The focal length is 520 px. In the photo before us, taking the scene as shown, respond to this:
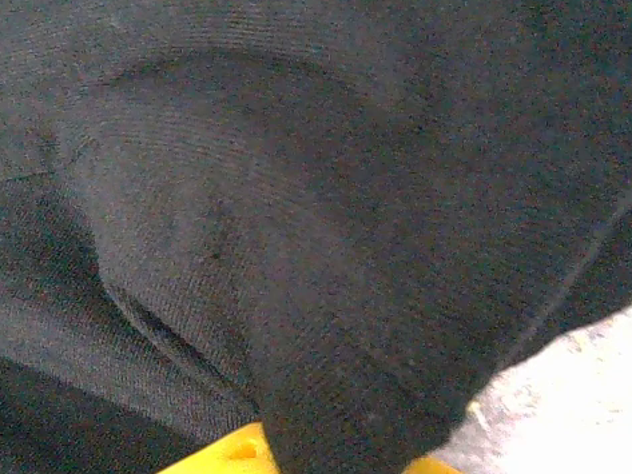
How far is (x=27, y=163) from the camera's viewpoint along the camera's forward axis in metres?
0.121

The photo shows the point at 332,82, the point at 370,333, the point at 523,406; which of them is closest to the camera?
the point at 370,333

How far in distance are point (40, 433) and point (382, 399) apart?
97 millimetres

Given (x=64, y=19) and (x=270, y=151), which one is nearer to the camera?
(x=270, y=151)

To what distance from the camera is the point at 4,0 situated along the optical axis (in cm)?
11.8

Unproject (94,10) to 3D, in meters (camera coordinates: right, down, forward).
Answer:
(-0.047, -0.048, 0.109)

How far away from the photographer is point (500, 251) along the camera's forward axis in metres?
0.081

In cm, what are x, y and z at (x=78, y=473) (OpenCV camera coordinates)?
(-5.7, 5.7, 12.0)

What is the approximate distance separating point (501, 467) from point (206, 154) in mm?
100

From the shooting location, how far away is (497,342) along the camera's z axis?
0.077m

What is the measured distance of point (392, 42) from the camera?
96mm

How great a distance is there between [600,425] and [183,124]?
0.112m

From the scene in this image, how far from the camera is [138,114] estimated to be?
0.101 m

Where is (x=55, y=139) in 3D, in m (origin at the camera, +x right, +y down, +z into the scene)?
(-0.060, -0.022, 0.117)

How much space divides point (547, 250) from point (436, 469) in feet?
0.121

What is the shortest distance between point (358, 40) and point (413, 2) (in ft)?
0.041

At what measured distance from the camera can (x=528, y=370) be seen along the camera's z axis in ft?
0.390

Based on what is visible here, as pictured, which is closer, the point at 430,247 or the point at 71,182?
the point at 430,247

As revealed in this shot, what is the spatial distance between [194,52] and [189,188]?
28 mm

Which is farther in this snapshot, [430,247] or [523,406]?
[523,406]

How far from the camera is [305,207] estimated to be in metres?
0.088

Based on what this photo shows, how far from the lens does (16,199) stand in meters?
0.124

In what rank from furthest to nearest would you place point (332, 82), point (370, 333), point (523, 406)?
point (523, 406) → point (332, 82) → point (370, 333)
